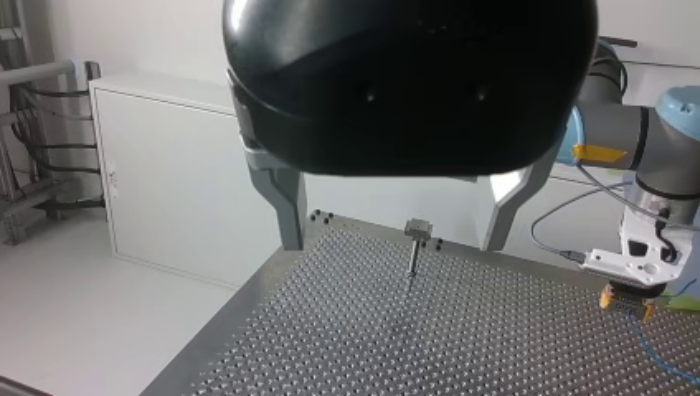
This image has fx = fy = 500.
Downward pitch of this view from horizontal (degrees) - 26°
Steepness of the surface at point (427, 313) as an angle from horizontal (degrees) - 0°
